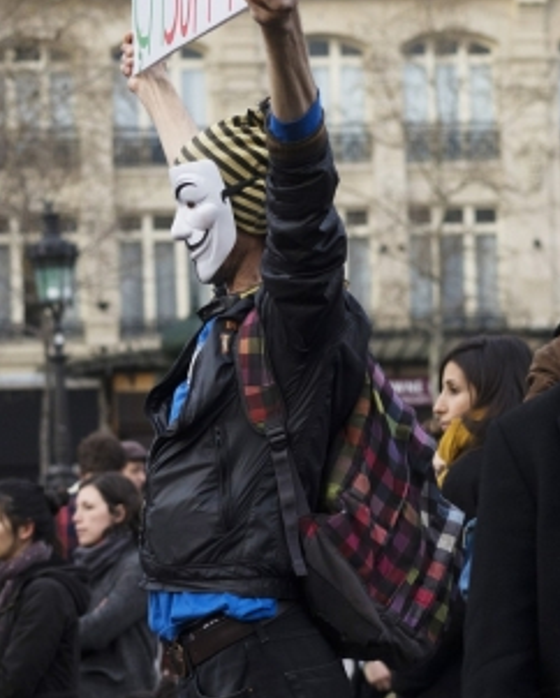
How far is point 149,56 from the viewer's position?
490 cm

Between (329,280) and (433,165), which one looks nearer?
(329,280)

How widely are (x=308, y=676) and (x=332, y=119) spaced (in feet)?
135

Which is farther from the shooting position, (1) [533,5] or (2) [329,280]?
(1) [533,5]

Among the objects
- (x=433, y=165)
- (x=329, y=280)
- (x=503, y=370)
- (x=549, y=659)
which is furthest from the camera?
(x=433, y=165)

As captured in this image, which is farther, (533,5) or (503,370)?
(533,5)

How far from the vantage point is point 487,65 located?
44.6m

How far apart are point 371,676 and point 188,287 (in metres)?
36.9

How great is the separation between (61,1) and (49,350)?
11.7 meters

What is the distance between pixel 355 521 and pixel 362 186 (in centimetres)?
4011

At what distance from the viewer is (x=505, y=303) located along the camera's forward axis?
44.2m

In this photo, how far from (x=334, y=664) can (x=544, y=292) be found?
40586mm

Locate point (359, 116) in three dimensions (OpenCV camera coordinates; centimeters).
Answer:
(166, -483, 4434)

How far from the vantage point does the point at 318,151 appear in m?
3.93

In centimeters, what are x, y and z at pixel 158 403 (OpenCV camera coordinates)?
(-25, 11, 443)

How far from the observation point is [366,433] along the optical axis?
429 cm

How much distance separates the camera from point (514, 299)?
145 feet

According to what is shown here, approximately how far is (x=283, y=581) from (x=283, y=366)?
417 mm

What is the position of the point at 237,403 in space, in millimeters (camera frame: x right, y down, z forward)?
(-84, 107, 4197)

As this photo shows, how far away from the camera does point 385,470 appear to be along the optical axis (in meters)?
4.29

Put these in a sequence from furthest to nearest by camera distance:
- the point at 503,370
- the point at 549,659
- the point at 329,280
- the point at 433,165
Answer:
the point at 433,165
the point at 503,370
the point at 329,280
the point at 549,659

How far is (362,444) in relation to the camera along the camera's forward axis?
427 cm

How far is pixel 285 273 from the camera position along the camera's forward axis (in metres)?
4.02
